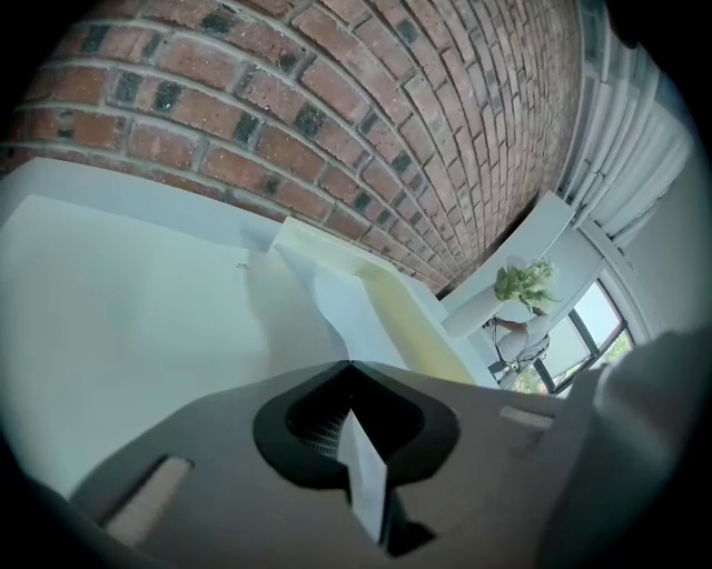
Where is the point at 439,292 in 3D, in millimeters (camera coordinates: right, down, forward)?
(711, 88, 1285)

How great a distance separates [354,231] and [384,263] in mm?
146

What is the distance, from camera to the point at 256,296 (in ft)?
0.473

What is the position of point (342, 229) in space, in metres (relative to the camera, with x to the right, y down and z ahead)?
(-0.026, -0.121, 0.374)

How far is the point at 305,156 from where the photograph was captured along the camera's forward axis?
0.223m

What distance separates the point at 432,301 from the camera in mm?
649

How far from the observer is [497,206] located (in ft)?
2.111

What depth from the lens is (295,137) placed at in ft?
0.636

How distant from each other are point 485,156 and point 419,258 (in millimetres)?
440

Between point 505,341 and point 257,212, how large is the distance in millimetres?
2247

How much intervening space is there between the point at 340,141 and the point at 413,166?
7.08 inches

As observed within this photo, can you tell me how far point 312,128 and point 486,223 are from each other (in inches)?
37.15

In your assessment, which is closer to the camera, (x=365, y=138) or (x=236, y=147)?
(x=236, y=147)

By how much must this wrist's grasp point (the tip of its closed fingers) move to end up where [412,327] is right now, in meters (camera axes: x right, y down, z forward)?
(0.081, 0.015, 0.131)

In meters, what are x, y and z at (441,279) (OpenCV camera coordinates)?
(0.585, -0.018, 1.042)

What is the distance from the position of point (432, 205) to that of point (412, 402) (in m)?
0.519

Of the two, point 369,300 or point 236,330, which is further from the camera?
point 369,300

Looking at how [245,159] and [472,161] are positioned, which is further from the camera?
[472,161]

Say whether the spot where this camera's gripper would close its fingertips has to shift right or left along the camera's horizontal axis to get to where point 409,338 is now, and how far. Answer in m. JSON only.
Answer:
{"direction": "right", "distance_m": 0.077}

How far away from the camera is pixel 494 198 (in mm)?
573

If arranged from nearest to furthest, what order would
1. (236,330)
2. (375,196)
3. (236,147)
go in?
1. (236,330)
2. (236,147)
3. (375,196)

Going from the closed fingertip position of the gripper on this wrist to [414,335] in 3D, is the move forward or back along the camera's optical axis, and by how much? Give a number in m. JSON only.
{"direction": "forward", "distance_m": 0.126}

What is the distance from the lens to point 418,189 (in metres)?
0.378

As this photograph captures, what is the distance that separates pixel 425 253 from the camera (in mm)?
657

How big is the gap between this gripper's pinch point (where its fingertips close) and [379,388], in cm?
3.5

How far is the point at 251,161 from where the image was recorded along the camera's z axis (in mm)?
192

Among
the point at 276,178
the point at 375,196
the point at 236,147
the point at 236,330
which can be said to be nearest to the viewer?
the point at 236,330
